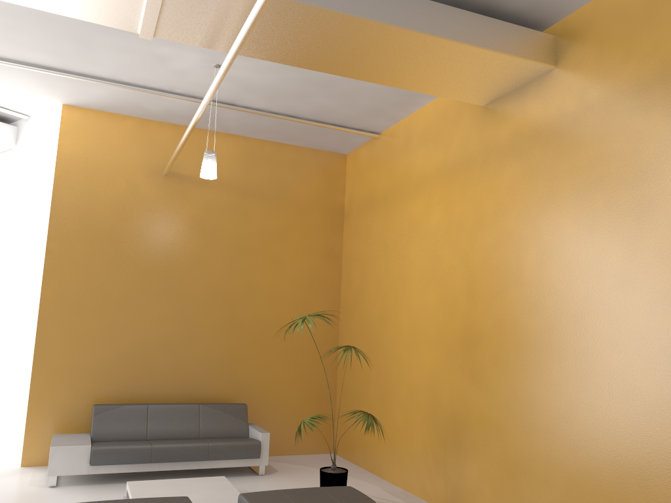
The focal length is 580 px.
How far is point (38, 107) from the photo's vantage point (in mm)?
7637

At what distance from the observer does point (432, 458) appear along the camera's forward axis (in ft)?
20.2

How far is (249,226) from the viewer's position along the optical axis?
8309 millimetres

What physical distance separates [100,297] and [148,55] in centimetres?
314

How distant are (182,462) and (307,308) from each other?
9.21 feet

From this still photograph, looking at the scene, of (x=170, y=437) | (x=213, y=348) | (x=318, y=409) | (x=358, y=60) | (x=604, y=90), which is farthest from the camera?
(x=318, y=409)

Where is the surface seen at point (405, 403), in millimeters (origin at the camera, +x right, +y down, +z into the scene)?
(819, 1764, 6757)

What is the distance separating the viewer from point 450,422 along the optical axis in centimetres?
593

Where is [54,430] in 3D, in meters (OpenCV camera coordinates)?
(-3.41, 2.17, 7.05)

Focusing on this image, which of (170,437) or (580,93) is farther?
(170,437)

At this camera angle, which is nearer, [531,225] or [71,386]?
[531,225]

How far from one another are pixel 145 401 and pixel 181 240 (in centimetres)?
215

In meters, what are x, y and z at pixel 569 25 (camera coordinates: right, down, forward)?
(1.98, -1.92, 4.93)

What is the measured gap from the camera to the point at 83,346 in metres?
7.27

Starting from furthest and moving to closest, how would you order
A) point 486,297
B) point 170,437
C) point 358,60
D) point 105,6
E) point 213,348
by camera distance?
point 213,348, point 170,437, point 486,297, point 358,60, point 105,6

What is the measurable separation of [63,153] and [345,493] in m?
5.48

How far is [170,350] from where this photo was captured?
768cm

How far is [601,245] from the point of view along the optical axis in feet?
14.4

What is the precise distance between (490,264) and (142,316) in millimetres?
4545

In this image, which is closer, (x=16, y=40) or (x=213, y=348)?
(x=16, y=40)

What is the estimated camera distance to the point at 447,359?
6079 mm

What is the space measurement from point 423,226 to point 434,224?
23 centimetres

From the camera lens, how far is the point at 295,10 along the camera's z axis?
13.8 feet
